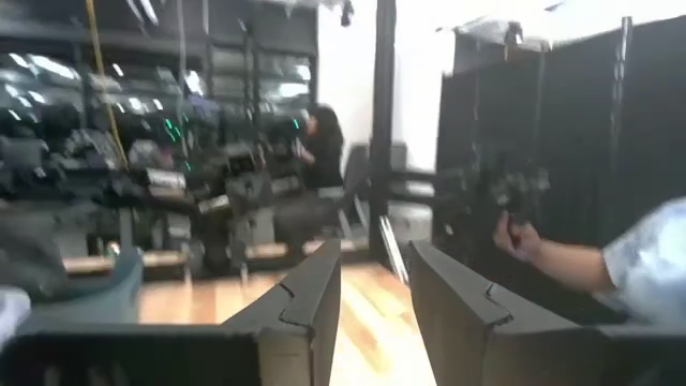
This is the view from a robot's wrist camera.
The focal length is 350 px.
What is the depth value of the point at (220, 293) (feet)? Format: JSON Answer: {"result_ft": 2.1}
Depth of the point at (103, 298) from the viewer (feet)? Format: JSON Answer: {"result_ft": 1.1}
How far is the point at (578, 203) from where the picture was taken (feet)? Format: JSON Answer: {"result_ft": 6.4}
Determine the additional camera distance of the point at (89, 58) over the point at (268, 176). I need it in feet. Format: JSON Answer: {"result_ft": 10.2}
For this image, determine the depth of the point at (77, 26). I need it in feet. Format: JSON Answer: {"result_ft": 12.1}
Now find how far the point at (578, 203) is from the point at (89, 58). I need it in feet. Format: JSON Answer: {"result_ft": 15.5}
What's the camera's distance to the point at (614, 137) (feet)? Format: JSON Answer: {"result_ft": 5.7}
